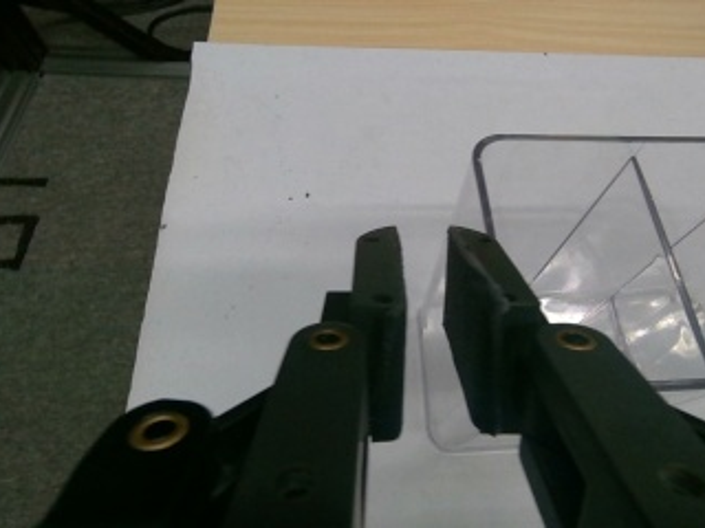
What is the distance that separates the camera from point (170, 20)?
1251 millimetres

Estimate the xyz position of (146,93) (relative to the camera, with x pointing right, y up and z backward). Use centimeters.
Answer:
(-46.8, 39.1, -112.9)

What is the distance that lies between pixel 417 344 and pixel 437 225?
2.30 inches

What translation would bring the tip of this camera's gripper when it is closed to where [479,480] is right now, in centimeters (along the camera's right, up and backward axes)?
(2.8, -7.7, -6.1)

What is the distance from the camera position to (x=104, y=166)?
104.0cm

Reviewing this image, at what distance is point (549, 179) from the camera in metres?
0.126

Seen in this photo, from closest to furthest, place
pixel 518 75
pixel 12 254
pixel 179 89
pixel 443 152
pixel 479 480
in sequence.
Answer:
pixel 479 480 < pixel 443 152 < pixel 518 75 < pixel 12 254 < pixel 179 89

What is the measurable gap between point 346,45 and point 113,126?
0.950 meters

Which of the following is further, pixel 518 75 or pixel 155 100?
pixel 155 100

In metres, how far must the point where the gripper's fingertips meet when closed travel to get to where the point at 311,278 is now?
0.105

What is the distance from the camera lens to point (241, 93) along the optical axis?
258 millimetres

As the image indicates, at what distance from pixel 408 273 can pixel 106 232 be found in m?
0.910

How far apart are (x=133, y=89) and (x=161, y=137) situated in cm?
16.5

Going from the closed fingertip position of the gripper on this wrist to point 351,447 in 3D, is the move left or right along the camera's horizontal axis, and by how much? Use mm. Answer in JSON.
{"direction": "left", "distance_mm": 19}

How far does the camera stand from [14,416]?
31.85 inches

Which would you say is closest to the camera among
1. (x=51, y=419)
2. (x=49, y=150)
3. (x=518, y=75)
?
(x=518, y=75)

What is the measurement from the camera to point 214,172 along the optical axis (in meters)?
0.234

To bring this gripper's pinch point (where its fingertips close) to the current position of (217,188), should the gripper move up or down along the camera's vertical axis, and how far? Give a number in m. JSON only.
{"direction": "up", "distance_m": 0.038}

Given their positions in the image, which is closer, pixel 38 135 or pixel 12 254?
pixel 12 254

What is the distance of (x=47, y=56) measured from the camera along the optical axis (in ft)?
3.865

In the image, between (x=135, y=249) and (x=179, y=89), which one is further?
(x=179, y=89)

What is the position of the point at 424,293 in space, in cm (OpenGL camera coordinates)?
(3.1, -1.3, -20.4)

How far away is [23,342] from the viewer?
0.867 m

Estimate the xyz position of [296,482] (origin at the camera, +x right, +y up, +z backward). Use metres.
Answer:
(-0.006, -0.023, -0.050)

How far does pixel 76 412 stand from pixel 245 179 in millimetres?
756

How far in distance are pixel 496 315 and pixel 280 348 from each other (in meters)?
0.129

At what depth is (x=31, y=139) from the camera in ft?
3.512
